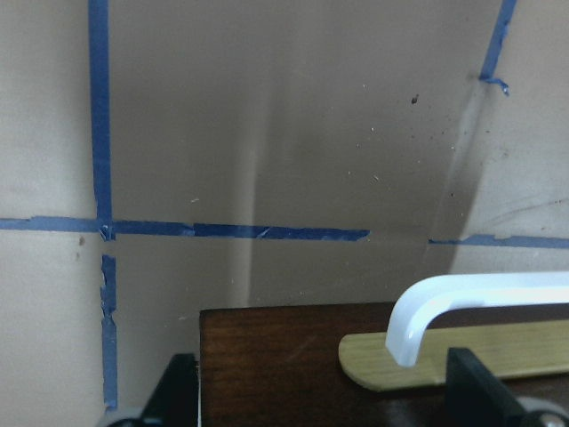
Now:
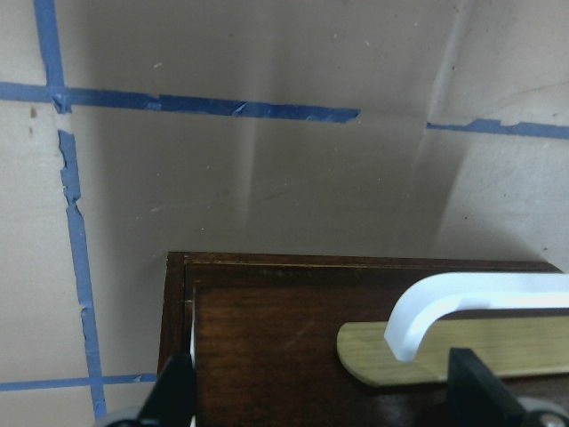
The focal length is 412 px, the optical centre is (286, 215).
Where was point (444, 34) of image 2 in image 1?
[443, 168]
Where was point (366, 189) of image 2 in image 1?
[374, 296]
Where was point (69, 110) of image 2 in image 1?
[114, 238]
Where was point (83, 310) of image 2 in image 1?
[107, 408]
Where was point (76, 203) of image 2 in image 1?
[111, 314]
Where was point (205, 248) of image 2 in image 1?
hidden
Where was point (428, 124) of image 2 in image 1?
[429, 240]
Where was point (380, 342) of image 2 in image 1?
moved
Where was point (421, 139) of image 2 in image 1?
[424, 252]
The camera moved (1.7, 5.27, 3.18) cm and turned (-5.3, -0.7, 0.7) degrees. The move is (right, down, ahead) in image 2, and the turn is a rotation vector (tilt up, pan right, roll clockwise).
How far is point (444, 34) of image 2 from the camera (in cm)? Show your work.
In image 1: (443, 168)
Lens distortion: small
With the camera's turn undone = (443, 168) rotated by (5.3, 0.7, -0.7) degrees = (450, 127)
Shift in y = 127 − 34 = 93 px
Pixels from centre = 127 − 215 = -88 px
Depth = (focal length × move down − pixels from centre × move ahead) / shift = (412 × 5.27 − (-88) × 3.18) / 93 = (2171.24 − (-279.84)) / 93 = 2451.08 / 93 = 26.4 cm
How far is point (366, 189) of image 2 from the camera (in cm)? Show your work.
In image 1: (374, 296)
Lens distortion: small
With the camera's turn undone = (374, 296) rotated by (5.3, 0.7, -0.7) degrees = (379, 256)
Shift in y = 256 − 189 = 67 px
Pixels from centre = 256 − 215 = 41 px
Depth = (focal length × move down − pixels from centre × move ahead) / shift = (412 × 5.27 − 41 × 3.18) / 67 = (2171.24 − 130.38) / 67 = 2040.86 / 67 = 30.5 cm
